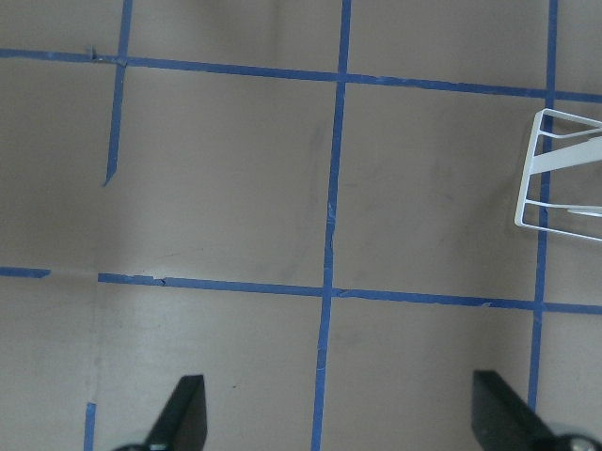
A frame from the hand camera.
Relative to the camera, the spot at (x=491, y=160) sits at a depth of 490 mm.
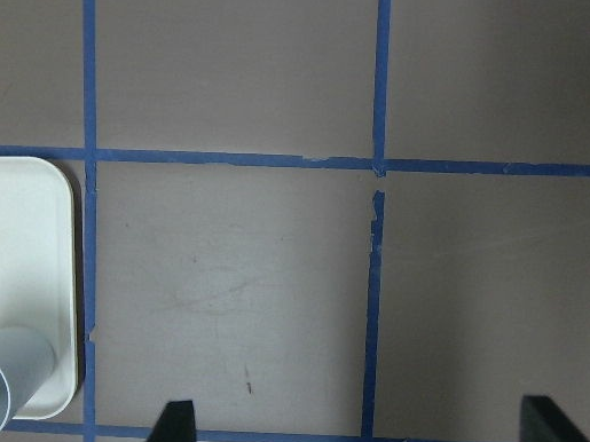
Relative to the camera, the spot at (x=5, y=315) sits at a depth of 461 mm.
